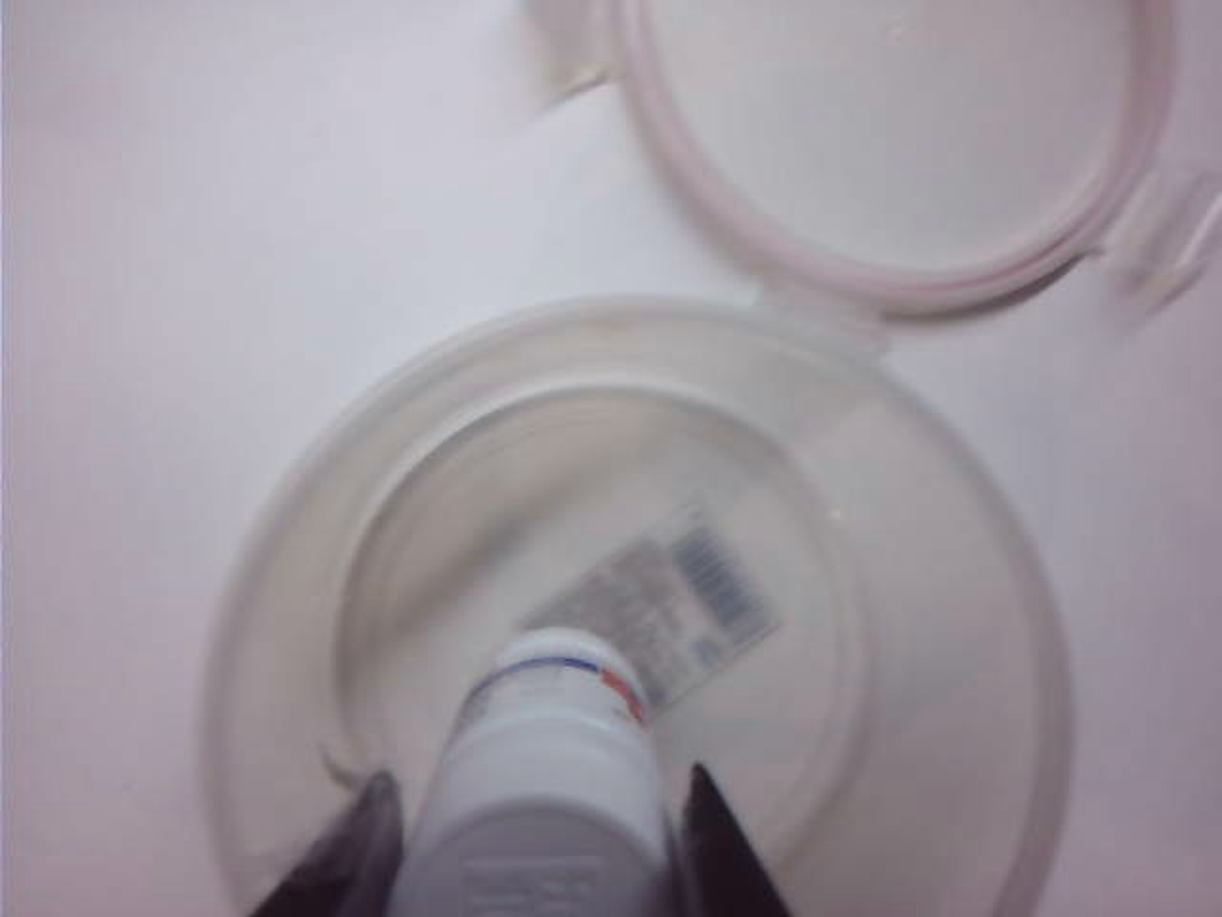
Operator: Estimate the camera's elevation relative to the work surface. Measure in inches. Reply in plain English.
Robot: The lens's height over the work surface is 8.7 inches.
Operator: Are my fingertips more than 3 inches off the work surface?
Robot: Yep
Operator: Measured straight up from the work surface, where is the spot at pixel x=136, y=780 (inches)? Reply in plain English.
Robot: Relative to the work surface, the height of the spot at pixel x=136, y=780 is 0.0 inches.
